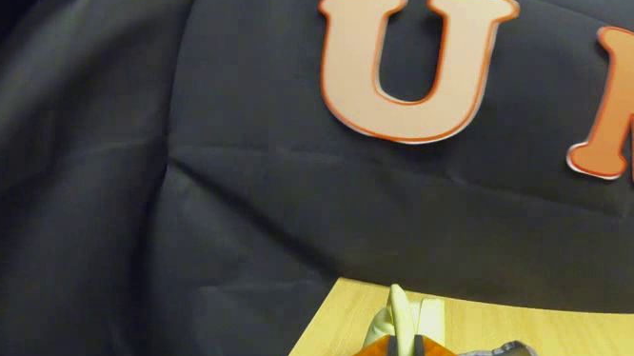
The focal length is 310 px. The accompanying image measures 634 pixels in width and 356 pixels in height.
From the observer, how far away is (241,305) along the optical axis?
0.517 metres

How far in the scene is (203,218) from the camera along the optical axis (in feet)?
1.661

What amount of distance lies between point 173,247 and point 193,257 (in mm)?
47

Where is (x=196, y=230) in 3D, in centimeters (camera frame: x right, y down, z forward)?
(-22.2, 9.8, 51.3)

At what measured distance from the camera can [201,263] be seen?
522 mm

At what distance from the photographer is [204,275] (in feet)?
1.721

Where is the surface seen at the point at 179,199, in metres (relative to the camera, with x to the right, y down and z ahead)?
(-0.249, 0.034, 0.507)

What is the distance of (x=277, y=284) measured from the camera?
50.9cm

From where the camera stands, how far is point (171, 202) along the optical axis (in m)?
0.509

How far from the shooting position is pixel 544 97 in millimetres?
234

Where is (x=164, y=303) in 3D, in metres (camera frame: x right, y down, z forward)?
(-0.330, 0.261, 0.516)

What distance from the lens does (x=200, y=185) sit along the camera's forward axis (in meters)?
0.488

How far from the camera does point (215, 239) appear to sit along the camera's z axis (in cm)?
51.1
